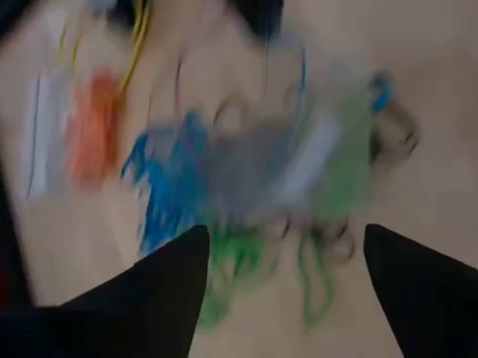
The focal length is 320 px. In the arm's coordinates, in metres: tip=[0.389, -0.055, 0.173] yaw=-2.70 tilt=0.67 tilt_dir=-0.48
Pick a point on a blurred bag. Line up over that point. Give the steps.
Blurred bag: at (271, 179)
Spot straight below the gripper: (366, 236)
Gap right in the picture ≈ -0.081 m
Gap up in the picture ≈ 0.051 m
Picture right, in the arm's axes = (cos(yaw), sin(yaw)) = (cos(-2.70), sin(-2.70)) = (-0.904, -0.427)
Picture up, in the arm's axes = (-sin(yaw), cos(yaw)) = (0.427, -0.904)
Move = gap right × picture right + gap up × picture up = -0.081 × (-0.904, -0.427) + 0.051 × (0.427, -0.904) = (0.095, -0.012) m
Target = tip + move = (0.389, -0.055) + (0.095, -0.012) = (0.484, -0.067) m
Distance to move = √(0.095² + (-0.012)²) = 0.096 m
Already lined up (within 0.02 m)? 0.096 ≥ 0.02, so no
